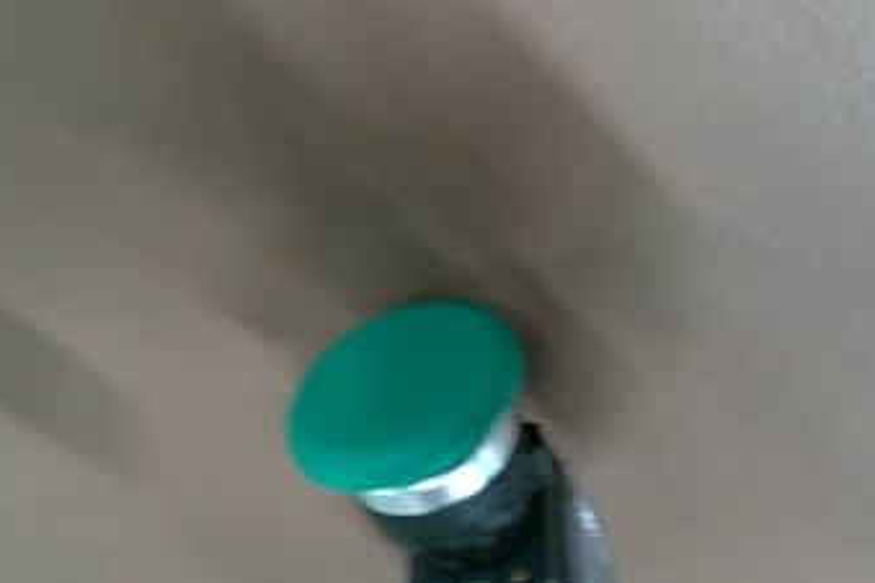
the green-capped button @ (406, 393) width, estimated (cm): 4
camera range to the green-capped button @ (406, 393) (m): 0.15
